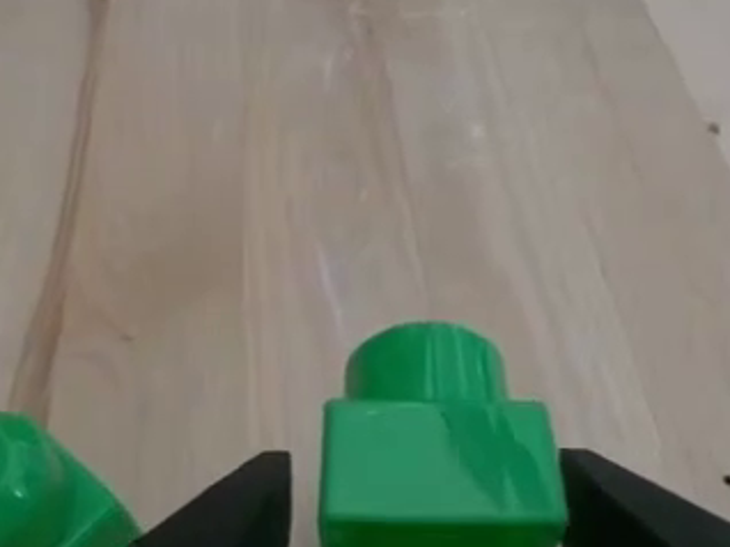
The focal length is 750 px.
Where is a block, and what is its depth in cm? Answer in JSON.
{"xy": [444, 515], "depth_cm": 9.0}
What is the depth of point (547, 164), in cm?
21.5
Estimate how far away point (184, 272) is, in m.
0.20
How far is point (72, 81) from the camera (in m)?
0.24
